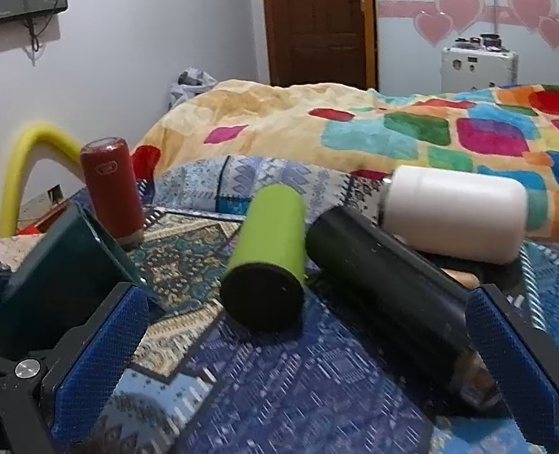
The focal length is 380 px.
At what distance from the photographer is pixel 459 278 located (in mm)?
292

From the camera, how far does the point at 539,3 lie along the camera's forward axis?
1.416 meters

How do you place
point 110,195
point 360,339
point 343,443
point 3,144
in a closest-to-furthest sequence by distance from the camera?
point 343,443 < point 360,339 < point 110,195 < point 3,144

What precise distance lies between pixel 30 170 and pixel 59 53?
47.5 centimetres

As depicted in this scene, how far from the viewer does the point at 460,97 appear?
990 millimetres

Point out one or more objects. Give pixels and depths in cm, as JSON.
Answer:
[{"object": "yellow foam tube", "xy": [15, 170], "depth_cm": 111.2}, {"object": "lime green cup", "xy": [267, 262], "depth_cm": 27.0}, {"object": "colourful quilt", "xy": [500, 145], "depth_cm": 67.3}, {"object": "black cup", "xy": [396, 311], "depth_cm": 23.6}, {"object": "white cup", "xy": [457, 215], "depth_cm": 30.6}, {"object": "patterned blue cloth", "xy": [316, 397], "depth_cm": 23.4}]

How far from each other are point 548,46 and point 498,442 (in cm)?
217.4

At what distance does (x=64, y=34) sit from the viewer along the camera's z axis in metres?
1.210

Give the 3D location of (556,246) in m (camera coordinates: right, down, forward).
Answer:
(0.483, 0.049, 0.539)

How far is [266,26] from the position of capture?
2665mm

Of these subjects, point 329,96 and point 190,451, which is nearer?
point 190,451

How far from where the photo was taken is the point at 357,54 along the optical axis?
2514mm

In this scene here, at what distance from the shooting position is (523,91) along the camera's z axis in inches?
34.99

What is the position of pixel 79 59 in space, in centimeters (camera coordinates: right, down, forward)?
(-85.4, -67.1, 132.2)

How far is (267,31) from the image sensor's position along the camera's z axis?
2679 mm

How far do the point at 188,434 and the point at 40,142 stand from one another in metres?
1.381

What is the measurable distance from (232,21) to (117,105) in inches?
50.14

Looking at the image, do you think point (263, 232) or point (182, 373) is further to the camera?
point (263, 232)
